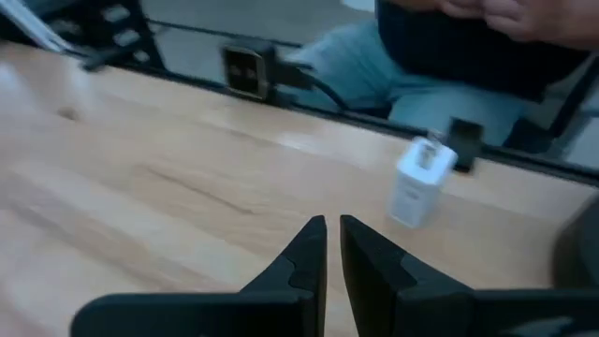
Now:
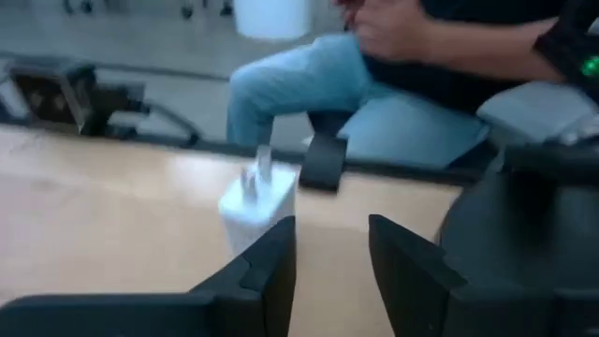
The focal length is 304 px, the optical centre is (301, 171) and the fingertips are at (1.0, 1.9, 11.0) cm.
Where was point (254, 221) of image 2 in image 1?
[426, 184]
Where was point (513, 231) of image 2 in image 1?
out of view
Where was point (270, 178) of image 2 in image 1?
[439, 152]
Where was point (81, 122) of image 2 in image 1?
[265, 90]
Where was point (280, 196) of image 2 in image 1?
[444, 168]
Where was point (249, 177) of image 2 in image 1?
[423, 150]
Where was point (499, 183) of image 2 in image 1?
out of view
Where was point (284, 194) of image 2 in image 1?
[445, 166]
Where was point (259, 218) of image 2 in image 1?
[430, 182]
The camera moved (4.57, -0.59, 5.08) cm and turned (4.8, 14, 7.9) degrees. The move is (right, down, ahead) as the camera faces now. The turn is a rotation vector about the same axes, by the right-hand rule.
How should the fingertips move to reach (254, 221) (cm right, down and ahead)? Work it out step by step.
Same point in image 1: (426, 184)
Lens distortion: small
With the camera's turn undone = (426, 184) rotated by (-4.8, -14, -7.9) degrees = (348, 197)
Parallax in x = 348 − 254 = 94 px
Pixels from centre = 348 − 301 = 47 px
Depth = (focal length × move right − pixels from centre × move ahead) ÷ parallax = (304 × 4.57 − 47 × 5.08) ÷ 94 = (1389.28 − 238.76) ÷ 94 = 1150.52 ÷ 94 = 12.2 cm
Right of the camera = (x − centre x) × depth ÷ focal length = (254 − 301) × 12.2 ÷ 304 = -1.9 cm
Down from the camera = (y − centre y) × depth ÷ focal length = (221 − 171) × 12.2 ÷ 304 = 2.0 cm
From the fingertips = (right, down, depth) − fingertips = (-1.9, 2.0, 12.2) − (1.0, 1.9, 11.0) = (-2.9, 0.1, 1.2) cm
Would closing now pinch that exact spot? maybe
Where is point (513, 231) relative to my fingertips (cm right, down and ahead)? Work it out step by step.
Same point in image 1: out of view, so can't triangulate
Estimated depth ≈ 13.6 cm
Right of the camera = (x − centre x) × depth ÷ focal length = (513 − 301) × 13.6 ÷ 304 = 9.5 cm
Down from the camera = (y − centre y) × depth ÷ focal length = (231 − 171) × 13.6 ÷ 304 = 2.7 cm
From the fingertips = (right, down, depth) − fingertips = (9.5, 2.7, 13.6) − (1.0, 1.9, 11.0) = (8.5, 0.8, 2.6) cm
Would closing now pinch that exact spot? no
